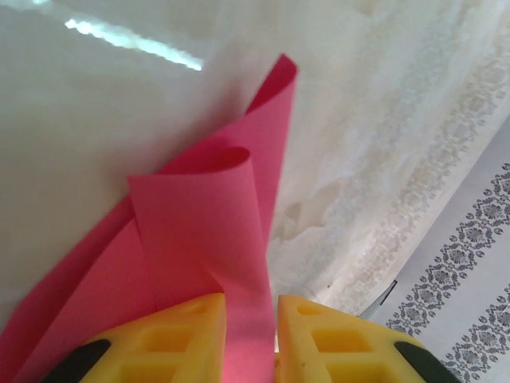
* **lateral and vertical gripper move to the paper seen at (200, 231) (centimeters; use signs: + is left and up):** (1.2, 3.1)
